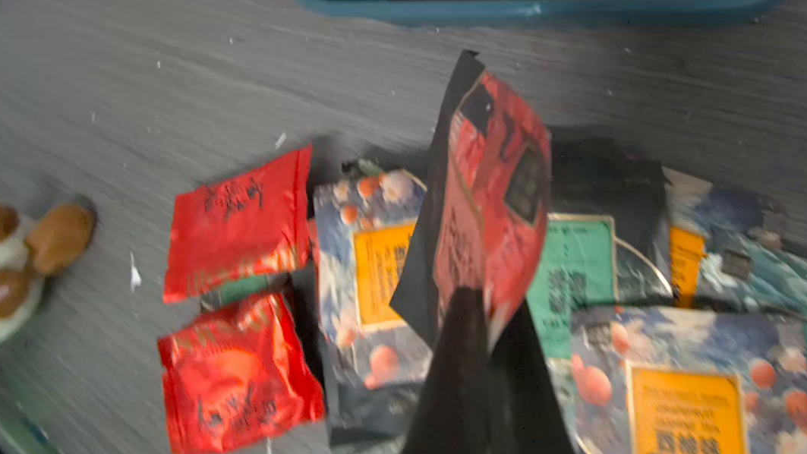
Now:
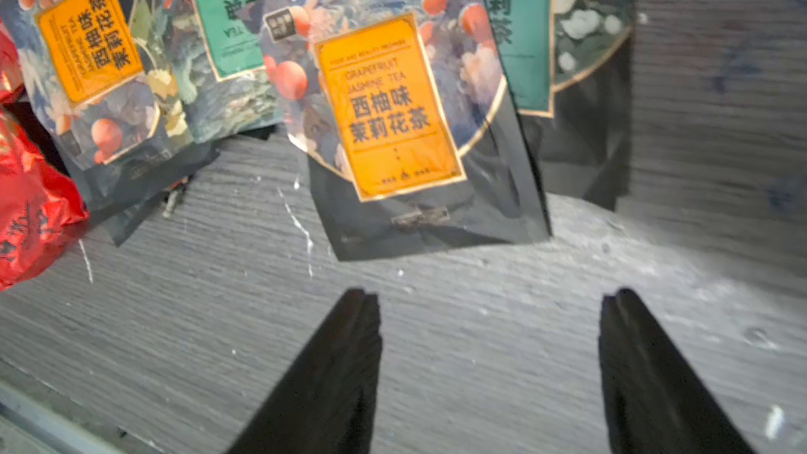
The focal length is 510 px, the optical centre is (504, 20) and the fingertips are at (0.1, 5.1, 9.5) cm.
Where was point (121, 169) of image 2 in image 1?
[381, 398]
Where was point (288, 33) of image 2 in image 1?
[603, 343]
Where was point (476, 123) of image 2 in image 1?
out of view
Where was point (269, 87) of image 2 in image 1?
[567, 382]
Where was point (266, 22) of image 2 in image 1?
[585, 326]
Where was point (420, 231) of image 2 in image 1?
out of view
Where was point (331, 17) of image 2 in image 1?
[653, 348]
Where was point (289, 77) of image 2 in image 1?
[592, 382]
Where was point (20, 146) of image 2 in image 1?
[278, 332]
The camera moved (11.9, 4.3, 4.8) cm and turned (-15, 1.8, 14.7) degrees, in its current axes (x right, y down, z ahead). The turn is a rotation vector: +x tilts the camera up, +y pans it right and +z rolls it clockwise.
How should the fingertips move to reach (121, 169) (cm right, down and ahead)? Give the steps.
Same point in image 1: (381, 398)
Lens distortion: small
Without the rotation = (381, 398) rotated by (15, -1.8, -14.7) degrees = (454, 241)
Shift in x = 454 − 121 = 333 px
Pixels from centre = 454 − 504 = -50 px
Depth = (focal length × move right − pixels from centre × move ahead) / shift = (510 × 11.9 − (-50) × 4.8) / 333 = (6069 − (-240)) / 333 = 6309 / 333 = 18.9 cm
Right of the camera ≈ -14.2 cm
Down from the camera ≈ 5.2 cm
From the fingertips = (right, down, depth) − fingertips = (-14.2, 5.2, 18.9) − (0.1, 5.1, 9.5) = (-14.3, 0.1, 9.4) cm
Would the fingertips close on that exact spot? no
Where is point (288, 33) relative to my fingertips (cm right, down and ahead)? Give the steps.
Same point in image 1: (603, 343)
Lens distortion: small
Without the rotation = (603, 343) rotated by (15, -1.8, -14.7) degrees = (630, 151)
Shift in x = 630 − 288 = 342 px
Pixels from centre = 630 − 504 = 126 px
Depth = (focal length × move right − pixels from centre × move ahead) / shift = (510 × 11.9 − 126 × 4.8) / 342 = (6069 − 604.8) / 342 = 5464.2 / 342 = 16.0 cm
Right of the camera = (x − centre x) × depth / focal length = (288 − 504) × 16.0 / 510 = -6.8 cm
Down from the camera = (y − centre y) × depth / focal length = (33 − 20) × 16.0 / 510 = 0.4 cm
From the fingertips = (right, down, depth) − fingertips = (-6.8, 0.4, 16.0) − (0.1, 5.1, 9.5) = (-6.9, -4.7, 6.5) cm
Would the fingertips close on that exact spot? no
